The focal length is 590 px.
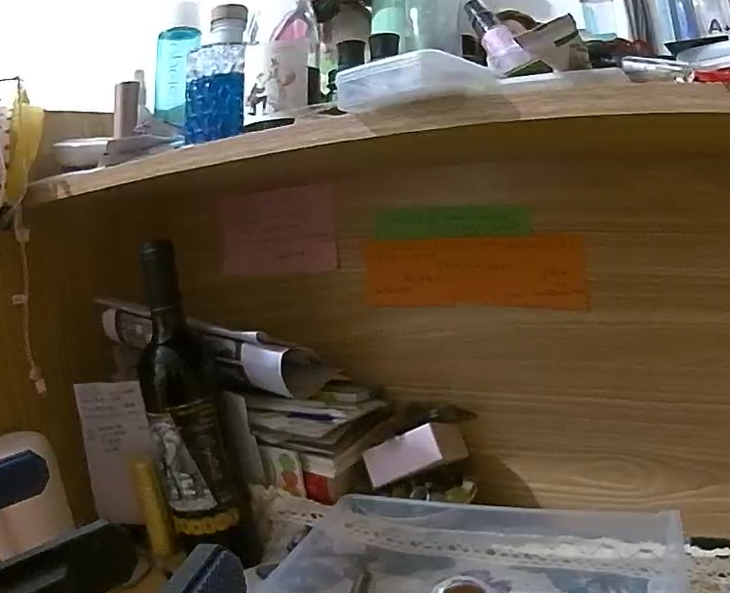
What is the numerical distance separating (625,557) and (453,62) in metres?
0.387

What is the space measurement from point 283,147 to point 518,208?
0.233 metres

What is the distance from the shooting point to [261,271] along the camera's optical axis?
0.629m

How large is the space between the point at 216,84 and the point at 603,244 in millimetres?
326

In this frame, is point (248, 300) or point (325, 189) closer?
point (325, 189)

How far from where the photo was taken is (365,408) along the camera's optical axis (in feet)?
1.722

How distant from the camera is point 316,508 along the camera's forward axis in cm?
49.6

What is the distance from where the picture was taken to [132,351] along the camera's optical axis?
0.572 meters

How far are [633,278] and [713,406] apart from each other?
12.9cm

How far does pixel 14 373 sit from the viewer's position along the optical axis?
18.98 inches

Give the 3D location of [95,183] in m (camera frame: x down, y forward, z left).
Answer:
(-0.093, 0.427, 0.212)

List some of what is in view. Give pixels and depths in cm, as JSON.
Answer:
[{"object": "dark wine bottle", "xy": [184, 406], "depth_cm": 45.3}]

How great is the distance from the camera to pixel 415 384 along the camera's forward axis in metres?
0.561

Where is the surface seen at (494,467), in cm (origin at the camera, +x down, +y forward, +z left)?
(16.0, 53.3, -12.0)

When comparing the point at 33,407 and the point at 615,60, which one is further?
the point at 33,407

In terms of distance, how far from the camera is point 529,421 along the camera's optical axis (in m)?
0.511

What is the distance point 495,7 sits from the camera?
483mm

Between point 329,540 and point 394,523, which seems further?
point 394,523
